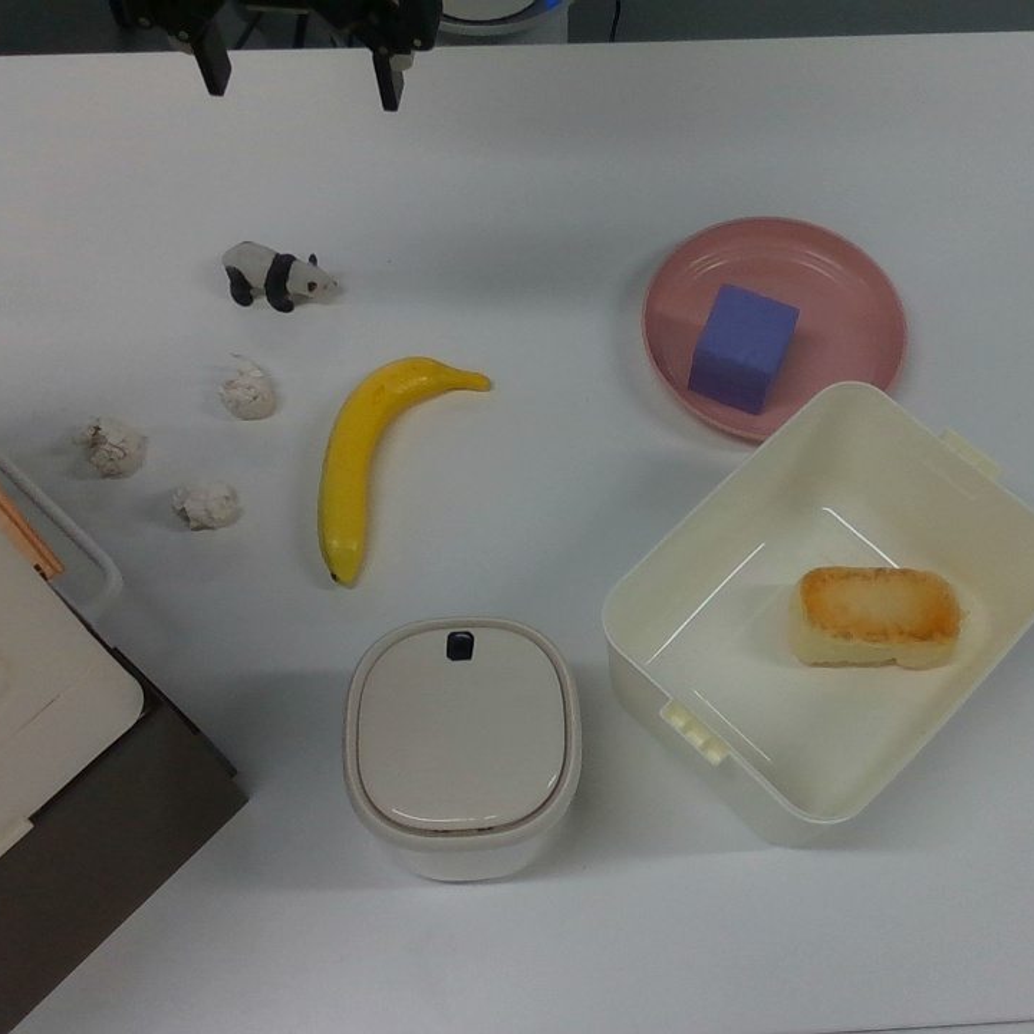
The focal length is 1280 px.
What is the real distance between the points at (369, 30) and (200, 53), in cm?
9.5
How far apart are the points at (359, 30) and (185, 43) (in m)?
0.098
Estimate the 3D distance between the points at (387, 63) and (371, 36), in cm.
2.2
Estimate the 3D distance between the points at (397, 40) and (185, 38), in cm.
10.5
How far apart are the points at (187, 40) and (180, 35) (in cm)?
0.4
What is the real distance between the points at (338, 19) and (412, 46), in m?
0.036
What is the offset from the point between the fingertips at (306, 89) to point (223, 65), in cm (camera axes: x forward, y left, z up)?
-0.6, 4.2, 1.1
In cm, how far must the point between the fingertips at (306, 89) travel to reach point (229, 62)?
4.4
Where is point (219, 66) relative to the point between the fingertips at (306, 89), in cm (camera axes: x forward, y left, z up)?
-1.1, 4.2, 0.8
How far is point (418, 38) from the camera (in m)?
0.607
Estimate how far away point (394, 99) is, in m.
0.654
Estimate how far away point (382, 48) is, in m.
0.616
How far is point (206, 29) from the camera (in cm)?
63.6
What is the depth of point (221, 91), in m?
0.665
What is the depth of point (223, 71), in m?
0.662
